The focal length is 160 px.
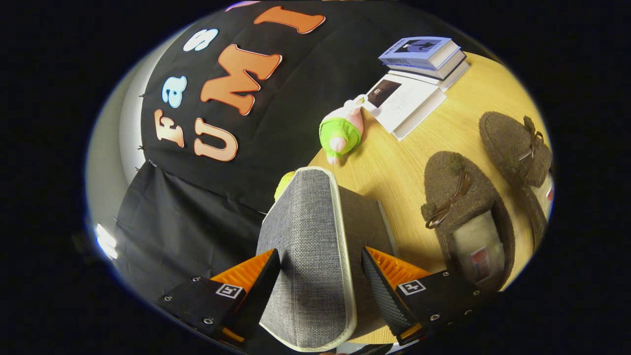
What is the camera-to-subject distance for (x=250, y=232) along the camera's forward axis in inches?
39.86

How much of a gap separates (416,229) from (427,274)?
139 mm

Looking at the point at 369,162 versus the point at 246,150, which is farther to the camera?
the point at 246,150

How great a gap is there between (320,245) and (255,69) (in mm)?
751

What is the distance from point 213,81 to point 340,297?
0.914 metres

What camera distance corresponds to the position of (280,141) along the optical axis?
0.763 meters

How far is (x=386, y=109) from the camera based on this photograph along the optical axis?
12.54 inches

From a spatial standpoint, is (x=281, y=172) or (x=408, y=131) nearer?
(x=408, y=131)

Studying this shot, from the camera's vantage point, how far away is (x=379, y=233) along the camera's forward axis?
8.58 inches

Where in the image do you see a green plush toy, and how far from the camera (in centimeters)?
(341, 133), 36.4 centimeters

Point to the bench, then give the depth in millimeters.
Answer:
(394, 167), 290 millimeters

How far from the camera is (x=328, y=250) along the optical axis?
12.9cm

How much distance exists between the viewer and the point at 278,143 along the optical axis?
0.775 m

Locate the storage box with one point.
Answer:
[362,217]

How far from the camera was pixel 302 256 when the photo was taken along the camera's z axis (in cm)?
12.7

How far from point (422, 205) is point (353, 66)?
2.092 ft

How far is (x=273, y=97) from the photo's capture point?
0.588m

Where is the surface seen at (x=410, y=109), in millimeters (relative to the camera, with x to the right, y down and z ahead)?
(173, -164, 244)

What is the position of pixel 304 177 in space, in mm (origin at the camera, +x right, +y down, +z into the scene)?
(-19, -9, 194)

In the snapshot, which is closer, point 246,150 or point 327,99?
point 327,99
